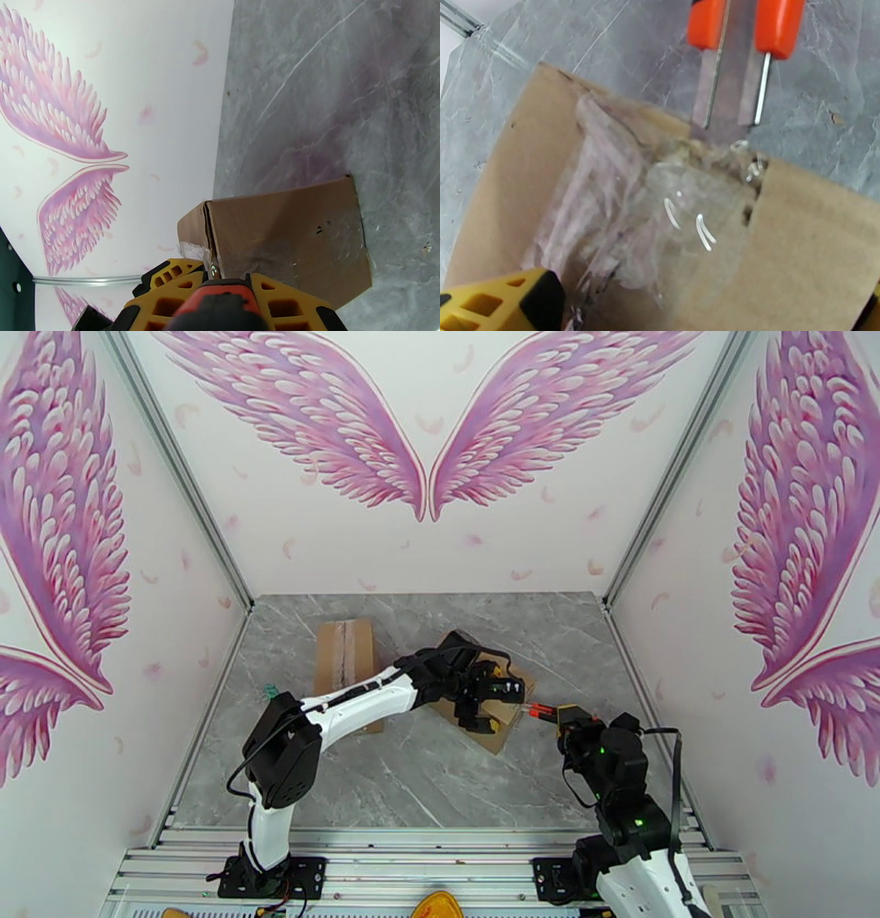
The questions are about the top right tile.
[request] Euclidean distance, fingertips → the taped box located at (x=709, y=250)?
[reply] Around 0.024 m to the taped box located at (x=709, y=250).
